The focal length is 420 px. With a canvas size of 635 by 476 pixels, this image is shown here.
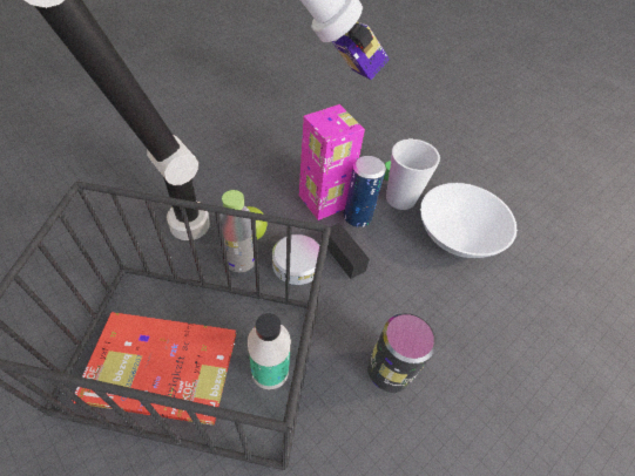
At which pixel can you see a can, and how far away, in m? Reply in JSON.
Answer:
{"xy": [299, 259], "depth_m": 0.687}

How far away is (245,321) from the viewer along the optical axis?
0.650 meters

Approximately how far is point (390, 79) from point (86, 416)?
3.213 ft

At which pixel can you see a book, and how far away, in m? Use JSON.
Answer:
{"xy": [160, 362], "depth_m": 0.587}

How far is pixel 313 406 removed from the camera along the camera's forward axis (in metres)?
0.583

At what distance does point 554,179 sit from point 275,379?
28.23 inches

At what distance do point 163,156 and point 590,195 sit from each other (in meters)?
0.827

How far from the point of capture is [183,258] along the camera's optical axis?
0.712 metres

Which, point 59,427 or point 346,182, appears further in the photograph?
point 346,182

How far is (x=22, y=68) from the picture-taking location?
1011 millimetres

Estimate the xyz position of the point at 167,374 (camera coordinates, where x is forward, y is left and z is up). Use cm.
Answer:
(57.8, 21.0, -19.1)

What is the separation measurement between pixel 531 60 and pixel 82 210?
1.199m

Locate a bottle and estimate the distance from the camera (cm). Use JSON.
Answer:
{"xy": [269, 352], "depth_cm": 50.0}

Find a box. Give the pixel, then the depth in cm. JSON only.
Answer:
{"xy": [328, 160], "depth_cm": 66.9}

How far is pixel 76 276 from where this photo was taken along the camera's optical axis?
675 mm

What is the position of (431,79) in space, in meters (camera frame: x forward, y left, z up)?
(1.102, -0.294, 0.412)

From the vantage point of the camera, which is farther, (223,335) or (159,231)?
(223,335)

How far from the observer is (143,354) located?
59.2 centimetres

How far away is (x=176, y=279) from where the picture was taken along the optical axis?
0.674 meters

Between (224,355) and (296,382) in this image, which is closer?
(296,382)

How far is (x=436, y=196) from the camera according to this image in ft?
2.605
